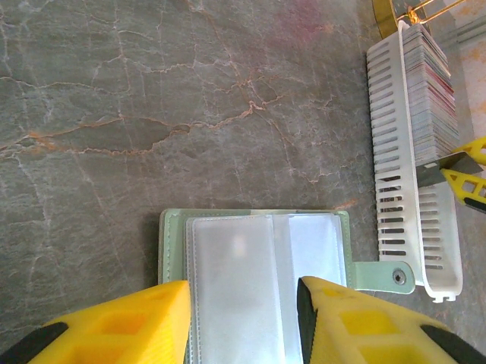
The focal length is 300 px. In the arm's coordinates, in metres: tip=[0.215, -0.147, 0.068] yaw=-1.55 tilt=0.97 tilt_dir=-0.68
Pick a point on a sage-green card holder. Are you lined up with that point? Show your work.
Sage-green card holder: pixel (255, 280)
Going straight down, the gripper lands at: (156, 280)
Offset right in the picture ≈ 0.049 m
Offset up in the picture ≈ -0.002 m
Picture right, in the arm's axes = (cos(yaw), sin(yaw)) = (cos(-1.55), sin(-1.55)) = (0.021, -1.000)
Picture up, in the arm's axes = (-sin(yaw), cos(yaw)) = (1.000, 0.021)
Move = offset right × picture right + offset up × picture up = 0.049 × (0.021, -1.000) + (-0.002) × (1.000, 0.021) = (-0.001, -0.049) m
Goal = tip + move = (0.215, -0.147) + (-0.001, -0.049) = (0.214, -0.196) m
Distance to move = √((-0.001)² + (-0.049)²) = 0.049 m
Lined up (within 0.02 m)? 0.049 ≥ 0.02, so no
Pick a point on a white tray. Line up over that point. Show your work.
White tray: pixel (394, 152)
Going straight down, the gripper lands at: (156, 280)
Offset right in the picture ≈ 0.218 m
Offset up in the picture ≈ 0.102 m
Picture right, in the arm's axes = (cos(yaw), sin(yaw)) = (cos(-1.55), sin(-1.55)) = (0.021, -1.000)
Picture up, in the arm's axes = (-sin(yaw), cos(yaw)) = (1.000, 0.021)
Move = offset right × picture right + offset up × picture up = 0.218 × (0.021, -1.000) + 0.102 × (1.000, 0.021) = (0.107, -0.216) m
Goal = tip + move = (0.215, -0.147) + (0.107, -0.216) = (0.322, -0.363) m
Distance to move = √(0.107² + (-0.216)²) = 0.241 m
Already lined up (within 0.02 m)? 0.241 ≥ 0.02, so no
